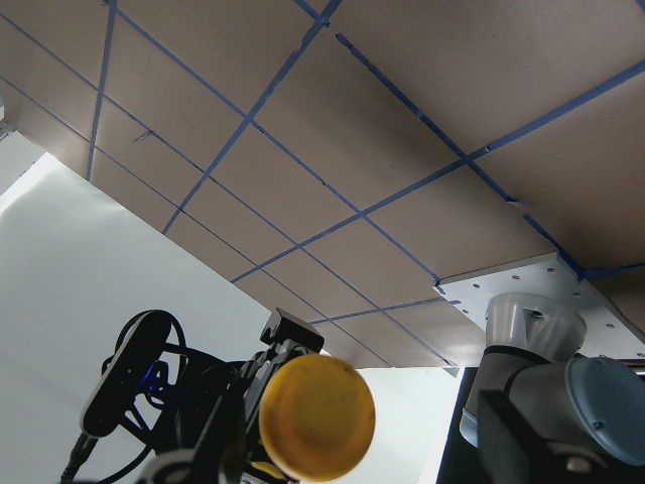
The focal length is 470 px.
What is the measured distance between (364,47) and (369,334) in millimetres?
833

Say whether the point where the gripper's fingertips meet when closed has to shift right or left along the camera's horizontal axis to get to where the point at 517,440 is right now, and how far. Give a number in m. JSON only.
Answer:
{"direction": "right", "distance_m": 0.037}

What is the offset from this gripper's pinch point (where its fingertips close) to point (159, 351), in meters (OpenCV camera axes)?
(-0.121, 0.015, 0.150)

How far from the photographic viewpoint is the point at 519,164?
1.824 feet

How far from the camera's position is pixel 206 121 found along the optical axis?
783 millimetres

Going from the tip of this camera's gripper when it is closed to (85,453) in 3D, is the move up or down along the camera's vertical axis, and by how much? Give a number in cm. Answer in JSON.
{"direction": "down", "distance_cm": 7.0}

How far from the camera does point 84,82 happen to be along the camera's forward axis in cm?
86.2

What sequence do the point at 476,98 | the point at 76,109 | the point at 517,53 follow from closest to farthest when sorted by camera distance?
the point at 517,53, the point at 476,98, the point at 76,109

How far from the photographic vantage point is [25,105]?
105.6 centimetres

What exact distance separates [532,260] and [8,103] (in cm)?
117.3

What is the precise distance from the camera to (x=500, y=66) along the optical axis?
46.8 centimetres

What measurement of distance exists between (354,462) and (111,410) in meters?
0.207

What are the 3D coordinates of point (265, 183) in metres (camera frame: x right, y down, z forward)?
(-0.108, -0.108, 0.854)

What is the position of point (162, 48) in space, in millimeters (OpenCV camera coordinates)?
(-237, -283, 685)

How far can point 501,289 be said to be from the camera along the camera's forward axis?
0.771 m

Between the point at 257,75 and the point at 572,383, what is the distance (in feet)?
1.809

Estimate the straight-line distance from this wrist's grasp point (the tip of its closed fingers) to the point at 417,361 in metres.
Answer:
1.105

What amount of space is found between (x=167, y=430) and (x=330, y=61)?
44.2 cm

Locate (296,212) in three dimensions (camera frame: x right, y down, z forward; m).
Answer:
(-0.053, -0.056, 0.886)

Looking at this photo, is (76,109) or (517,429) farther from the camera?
(76,109)

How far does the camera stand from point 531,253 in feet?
2.209

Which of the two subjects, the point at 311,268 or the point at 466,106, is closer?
the point at 466,106

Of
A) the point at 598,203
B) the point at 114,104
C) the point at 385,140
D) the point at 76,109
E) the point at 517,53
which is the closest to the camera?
the point at 517,53

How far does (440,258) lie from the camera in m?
0.791

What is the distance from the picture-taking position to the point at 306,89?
61.7 cm

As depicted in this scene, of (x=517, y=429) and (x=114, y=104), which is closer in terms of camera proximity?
(x=517, y=429)
